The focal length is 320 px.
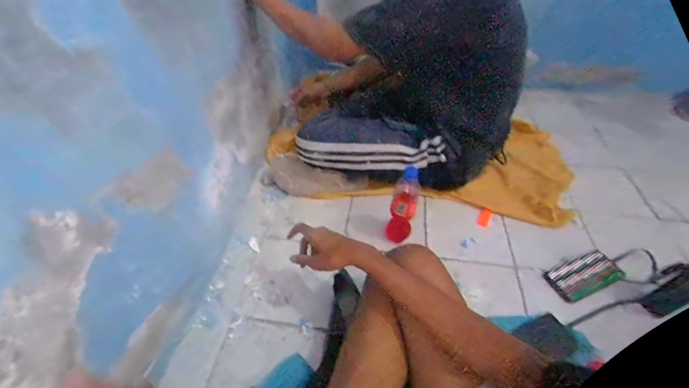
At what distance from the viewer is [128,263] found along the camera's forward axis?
479 mm

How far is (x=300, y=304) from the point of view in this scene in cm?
67.6

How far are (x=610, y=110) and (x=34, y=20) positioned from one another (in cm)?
124.9

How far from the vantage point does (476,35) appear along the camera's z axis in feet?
1.853

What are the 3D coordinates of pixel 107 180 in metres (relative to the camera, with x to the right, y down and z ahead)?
(-0.324, -0.018, 0.433)

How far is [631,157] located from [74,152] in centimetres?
141.9

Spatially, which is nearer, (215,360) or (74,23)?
(74,23)

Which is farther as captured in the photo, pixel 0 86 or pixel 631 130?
pixel 631 130

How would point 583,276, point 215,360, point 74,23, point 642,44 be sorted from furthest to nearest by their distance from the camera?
point 583,276 → point 215,360 → point 642,44 → point 74,23

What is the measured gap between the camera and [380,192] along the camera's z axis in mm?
862

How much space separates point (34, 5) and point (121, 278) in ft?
1.153

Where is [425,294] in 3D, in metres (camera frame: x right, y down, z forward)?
(0.132, 0.164, 0.517)

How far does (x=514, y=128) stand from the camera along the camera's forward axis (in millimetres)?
1008

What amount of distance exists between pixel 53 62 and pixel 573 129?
4.451ft

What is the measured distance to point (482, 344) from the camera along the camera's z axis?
48.1 centimetres

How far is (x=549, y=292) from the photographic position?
0.693m

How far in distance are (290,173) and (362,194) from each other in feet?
0.668

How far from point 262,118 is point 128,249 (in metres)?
0.537

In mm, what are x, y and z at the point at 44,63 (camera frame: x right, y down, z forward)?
(-325, -141, 342)

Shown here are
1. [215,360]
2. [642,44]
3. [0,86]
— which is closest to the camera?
[0,86]

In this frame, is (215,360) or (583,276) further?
(583,276)

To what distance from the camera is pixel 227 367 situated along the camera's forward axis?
584 millimetres

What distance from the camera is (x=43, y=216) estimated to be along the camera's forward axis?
354 mm
